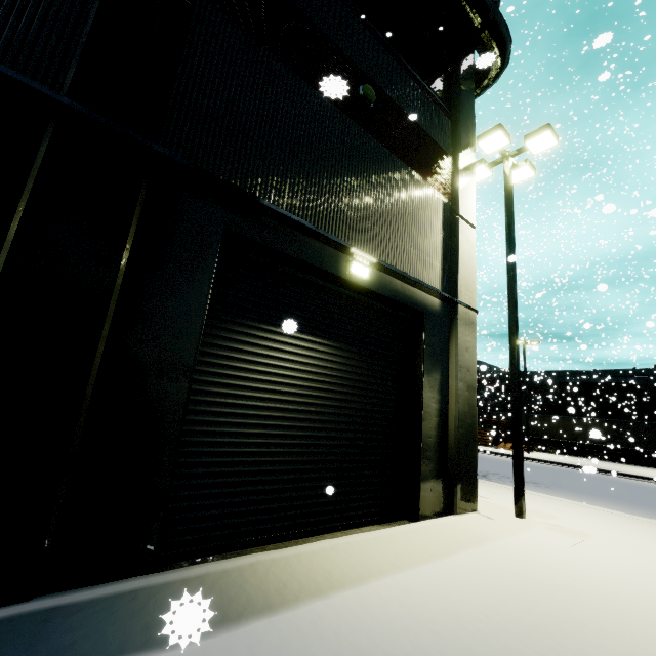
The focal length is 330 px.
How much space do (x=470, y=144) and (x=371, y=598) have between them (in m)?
11.3

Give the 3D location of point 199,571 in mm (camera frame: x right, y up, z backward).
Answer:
(-1465, -2773, -3736)

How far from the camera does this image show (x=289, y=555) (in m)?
4.38

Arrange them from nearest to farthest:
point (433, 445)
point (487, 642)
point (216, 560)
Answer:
1. point (487, 642)
2. point (216, 560)
3. point (433, 445)

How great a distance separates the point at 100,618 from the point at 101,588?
51 centimetres

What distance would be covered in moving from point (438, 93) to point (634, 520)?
12.8 m

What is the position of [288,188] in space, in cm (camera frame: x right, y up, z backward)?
(-68, 240, -563)

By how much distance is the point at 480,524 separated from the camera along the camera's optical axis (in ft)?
21.9

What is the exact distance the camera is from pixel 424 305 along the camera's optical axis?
773 cm

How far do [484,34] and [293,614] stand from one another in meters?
14.3

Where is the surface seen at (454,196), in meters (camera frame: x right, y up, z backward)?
(3.51, 3.65, -9.10)

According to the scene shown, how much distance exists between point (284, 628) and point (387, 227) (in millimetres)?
6746

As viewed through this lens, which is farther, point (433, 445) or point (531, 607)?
point (433, 445)

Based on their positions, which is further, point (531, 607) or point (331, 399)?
point (331, 399)

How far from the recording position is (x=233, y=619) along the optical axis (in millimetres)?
2982

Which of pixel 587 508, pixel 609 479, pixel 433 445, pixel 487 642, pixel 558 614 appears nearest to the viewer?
pixel 487 642

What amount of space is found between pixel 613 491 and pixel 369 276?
53.4ft

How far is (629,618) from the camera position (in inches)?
146

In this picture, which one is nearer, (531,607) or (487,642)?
(487,642)

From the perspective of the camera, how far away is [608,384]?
3522 cm

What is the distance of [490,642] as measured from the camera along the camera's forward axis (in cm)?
304

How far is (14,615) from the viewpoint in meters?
2.75

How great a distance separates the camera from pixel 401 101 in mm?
8188
